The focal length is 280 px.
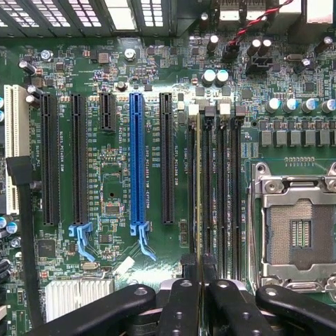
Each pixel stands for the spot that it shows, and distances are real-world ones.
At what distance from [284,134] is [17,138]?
0.181 metres

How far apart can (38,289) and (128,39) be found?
0.189 m

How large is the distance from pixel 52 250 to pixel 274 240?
0.159 meters

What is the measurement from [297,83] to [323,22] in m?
0.041

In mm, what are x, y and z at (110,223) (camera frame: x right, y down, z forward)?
(-40, 39, 198)

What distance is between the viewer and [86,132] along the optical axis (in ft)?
0.651

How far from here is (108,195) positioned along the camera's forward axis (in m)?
0.198

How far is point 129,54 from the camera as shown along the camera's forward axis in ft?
0.644

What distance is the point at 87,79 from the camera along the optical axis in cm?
19.8

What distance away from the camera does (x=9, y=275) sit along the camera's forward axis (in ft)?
0.657

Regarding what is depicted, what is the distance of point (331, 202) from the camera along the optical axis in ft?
0.618

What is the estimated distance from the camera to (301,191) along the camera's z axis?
0.189 metres

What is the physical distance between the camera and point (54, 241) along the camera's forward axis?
0.199 metres

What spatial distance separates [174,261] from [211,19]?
172 millimetres

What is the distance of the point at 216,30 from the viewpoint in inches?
7.59

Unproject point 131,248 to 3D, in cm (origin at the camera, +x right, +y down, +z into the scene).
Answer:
(-2.6, 5.7, 19.7)

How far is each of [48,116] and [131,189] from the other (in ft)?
0.248

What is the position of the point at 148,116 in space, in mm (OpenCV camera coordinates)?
(-13, -36, 197)
